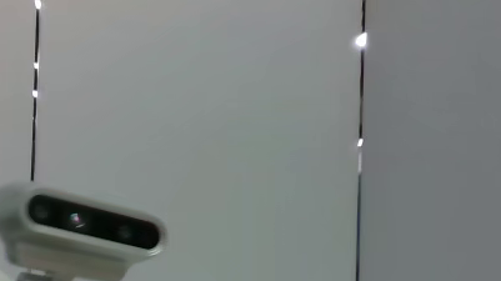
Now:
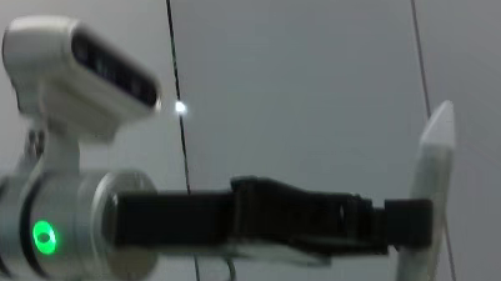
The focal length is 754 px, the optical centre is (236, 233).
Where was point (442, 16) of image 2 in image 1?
out of view
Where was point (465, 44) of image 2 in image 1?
out of view
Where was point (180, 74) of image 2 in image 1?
[366, 13]
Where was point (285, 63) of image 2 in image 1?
[484, 9]
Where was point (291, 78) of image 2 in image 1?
[489, 26]
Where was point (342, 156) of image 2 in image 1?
out of view
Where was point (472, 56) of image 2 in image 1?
out of view
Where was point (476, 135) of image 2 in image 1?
out of view
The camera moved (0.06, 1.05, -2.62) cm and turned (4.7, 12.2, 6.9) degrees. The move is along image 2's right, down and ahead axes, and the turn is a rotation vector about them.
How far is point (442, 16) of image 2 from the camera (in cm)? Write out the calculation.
In image 1: out of view, so can't triangulate
Estimated depth ≈ 69.2 cm
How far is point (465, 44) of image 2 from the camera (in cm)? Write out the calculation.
In image 1: out of view, so can't triangulate
Estimated depth ≈ 67.4 cm
